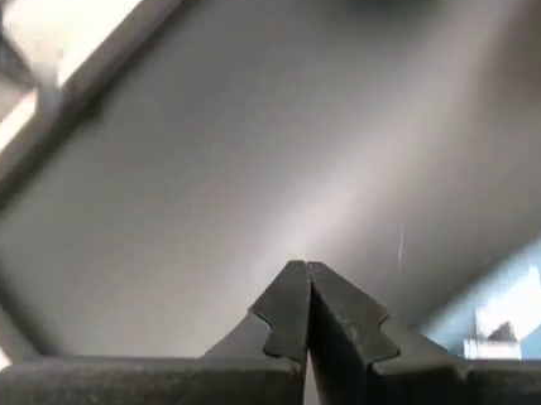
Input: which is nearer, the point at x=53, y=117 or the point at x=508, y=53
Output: The point at x=508, y=53 is closer.
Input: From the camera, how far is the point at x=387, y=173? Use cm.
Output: About 30.4 centimetres.
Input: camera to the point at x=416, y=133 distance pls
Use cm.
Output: It's about 30.6 centimetres away.
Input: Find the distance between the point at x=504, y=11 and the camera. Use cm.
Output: Maybe 31.2 centimetres.
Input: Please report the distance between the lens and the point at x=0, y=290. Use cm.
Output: The point at x=0, y=290 sits about 34.5 centimetres away.
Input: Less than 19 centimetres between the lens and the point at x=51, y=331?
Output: no
